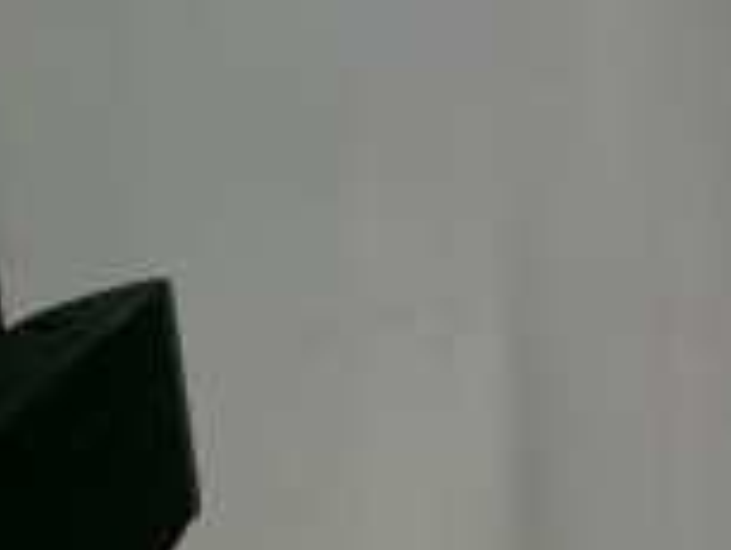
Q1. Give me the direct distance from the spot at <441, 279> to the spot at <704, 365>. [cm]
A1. approximately 6.6 cm

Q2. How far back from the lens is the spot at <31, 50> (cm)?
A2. approximately 24.3 cm

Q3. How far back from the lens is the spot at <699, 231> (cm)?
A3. approximately 23.3 cm

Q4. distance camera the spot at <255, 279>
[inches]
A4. approximately 9.7 in

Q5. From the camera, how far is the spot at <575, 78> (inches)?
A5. approximately 9.1 in

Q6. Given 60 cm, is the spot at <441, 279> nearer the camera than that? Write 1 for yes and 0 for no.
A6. 1

